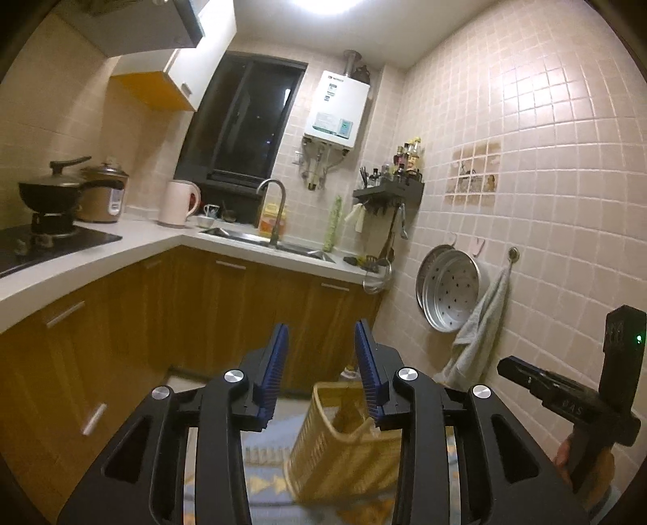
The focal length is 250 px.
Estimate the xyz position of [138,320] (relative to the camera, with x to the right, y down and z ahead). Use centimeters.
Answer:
(-66.9, 19.3, 70.3)

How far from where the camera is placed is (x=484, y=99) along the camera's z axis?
0.652 meters

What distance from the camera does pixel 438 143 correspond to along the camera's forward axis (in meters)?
0.963

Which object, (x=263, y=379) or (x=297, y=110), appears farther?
(x=297, y=110)

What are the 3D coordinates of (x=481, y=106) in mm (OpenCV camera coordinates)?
(619, -632, 671)

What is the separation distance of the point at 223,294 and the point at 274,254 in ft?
1.018

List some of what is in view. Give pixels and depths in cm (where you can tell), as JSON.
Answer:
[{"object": "wall rack", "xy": [388, 190], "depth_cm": 104.6}, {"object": "kettle", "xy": [178, 202], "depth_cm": 105.8}, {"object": "sink", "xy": [265, 241]}, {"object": "L-shaped white counter", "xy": [134, 242], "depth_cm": 63.7}, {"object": "yellow plastic utensil basket", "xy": [344, 440], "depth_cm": 15.7}]

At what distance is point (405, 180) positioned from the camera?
104.2cm

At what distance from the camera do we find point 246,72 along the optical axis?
1.362 metres

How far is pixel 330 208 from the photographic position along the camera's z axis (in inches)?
65.94

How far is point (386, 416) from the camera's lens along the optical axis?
2.73 inches

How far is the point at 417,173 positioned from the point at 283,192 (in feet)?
2.487

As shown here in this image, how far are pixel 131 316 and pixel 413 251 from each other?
1.154 m

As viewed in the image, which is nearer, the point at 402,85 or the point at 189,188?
the point at 189,188

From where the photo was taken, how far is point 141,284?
701 mm

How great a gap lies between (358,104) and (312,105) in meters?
0.311

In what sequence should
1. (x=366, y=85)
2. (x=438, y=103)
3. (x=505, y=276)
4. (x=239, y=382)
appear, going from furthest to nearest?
1. (x=366, y=85)
2. (x=438, y=103)
3. (x=505, y=276)
4. (x=239, y=382)

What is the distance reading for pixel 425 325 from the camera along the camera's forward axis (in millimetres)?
869
